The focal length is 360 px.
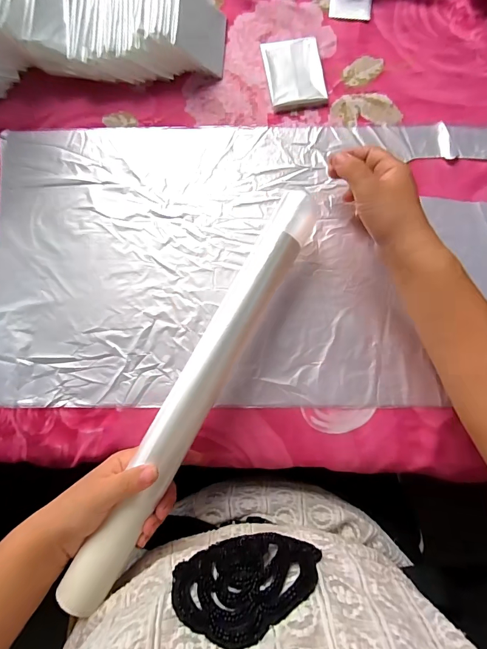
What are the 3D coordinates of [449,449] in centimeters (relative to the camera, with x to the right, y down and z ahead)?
(20.0, 12.1, 34.8)

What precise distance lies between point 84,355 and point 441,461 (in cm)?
37.3

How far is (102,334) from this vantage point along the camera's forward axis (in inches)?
14.71

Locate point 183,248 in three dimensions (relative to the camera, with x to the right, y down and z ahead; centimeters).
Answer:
(-6.5, -8.2, 38.7)

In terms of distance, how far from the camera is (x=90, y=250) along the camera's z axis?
1.281 feet

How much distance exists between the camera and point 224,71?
0.419 m

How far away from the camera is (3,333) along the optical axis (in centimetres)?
37.6

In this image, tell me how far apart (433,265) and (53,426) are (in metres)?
0.385

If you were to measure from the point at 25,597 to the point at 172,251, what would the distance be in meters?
0.329

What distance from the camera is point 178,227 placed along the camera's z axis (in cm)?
39.2

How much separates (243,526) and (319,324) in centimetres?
20.4

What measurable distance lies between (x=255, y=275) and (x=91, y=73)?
309 mm

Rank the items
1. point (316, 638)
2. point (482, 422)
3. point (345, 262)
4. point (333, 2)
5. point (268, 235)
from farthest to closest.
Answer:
point (333, 2) > point (345, 262) > point (268, 235) > point (482, 422) > point (316, 638)

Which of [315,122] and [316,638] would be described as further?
[315,122]

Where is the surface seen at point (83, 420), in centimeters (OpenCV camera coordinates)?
(-16.2, 9.7, 36.3)

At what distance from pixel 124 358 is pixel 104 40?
34.1 centimetres

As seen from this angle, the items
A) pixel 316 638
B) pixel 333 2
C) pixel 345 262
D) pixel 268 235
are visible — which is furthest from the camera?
pixel 333 2

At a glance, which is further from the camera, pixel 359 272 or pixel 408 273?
pixel 359 272

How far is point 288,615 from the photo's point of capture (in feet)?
0.705

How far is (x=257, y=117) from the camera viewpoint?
0.408 meters

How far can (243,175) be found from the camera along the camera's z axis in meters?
0.399

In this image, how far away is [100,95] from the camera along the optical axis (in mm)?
416

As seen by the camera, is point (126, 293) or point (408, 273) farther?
point (126, 293)
